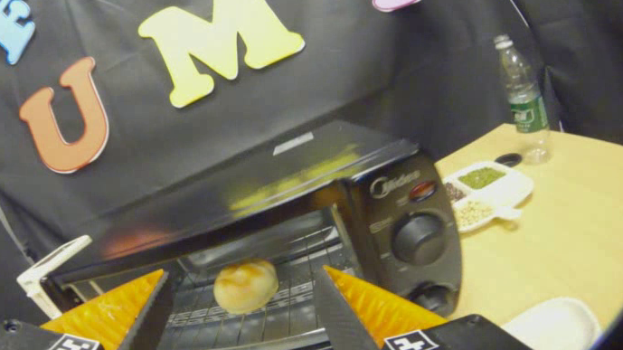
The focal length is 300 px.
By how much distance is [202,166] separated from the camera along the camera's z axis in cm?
63.9

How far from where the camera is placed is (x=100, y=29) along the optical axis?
1.729ft

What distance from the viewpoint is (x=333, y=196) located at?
0.175 meters

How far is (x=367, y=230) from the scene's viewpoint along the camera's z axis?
0.591 ft

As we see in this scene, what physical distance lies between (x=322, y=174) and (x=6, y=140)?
0.994 metres

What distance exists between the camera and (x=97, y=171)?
1.964 ft

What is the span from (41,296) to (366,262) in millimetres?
599

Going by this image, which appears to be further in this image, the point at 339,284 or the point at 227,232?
the point at 227,232

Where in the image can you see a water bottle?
[520, 97]

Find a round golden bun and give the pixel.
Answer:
[244, 285]

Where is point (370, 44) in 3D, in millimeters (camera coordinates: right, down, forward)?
(160, -345, 622)

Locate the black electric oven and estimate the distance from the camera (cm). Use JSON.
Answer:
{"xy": [380, 193], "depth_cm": 17.2}

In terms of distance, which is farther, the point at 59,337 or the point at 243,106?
the point at 243,106

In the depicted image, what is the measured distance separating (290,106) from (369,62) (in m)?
0.227

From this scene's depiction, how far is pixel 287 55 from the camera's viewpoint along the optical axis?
617 millimetres

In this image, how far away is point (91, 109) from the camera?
0.566 m

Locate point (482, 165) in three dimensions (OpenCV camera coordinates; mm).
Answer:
(315, -15, 453)

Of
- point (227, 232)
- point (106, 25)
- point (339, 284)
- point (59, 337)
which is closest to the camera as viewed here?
point (59, 337)

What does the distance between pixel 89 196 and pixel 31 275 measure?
12.96 inches

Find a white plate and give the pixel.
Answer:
(553,328)

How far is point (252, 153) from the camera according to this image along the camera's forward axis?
25.58 inches
